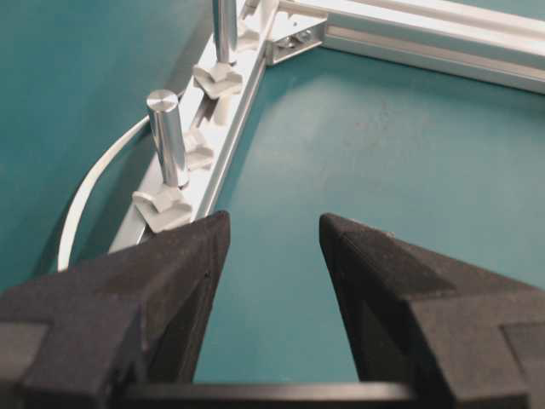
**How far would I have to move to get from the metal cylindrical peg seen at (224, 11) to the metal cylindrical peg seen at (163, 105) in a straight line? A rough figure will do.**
Roughly 79 mm.

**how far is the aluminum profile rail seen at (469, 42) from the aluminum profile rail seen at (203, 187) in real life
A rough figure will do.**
~183 mm

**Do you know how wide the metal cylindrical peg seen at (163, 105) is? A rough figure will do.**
Just about 11 mm.

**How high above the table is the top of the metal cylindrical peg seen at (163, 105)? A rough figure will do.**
It reaches 82 mm.

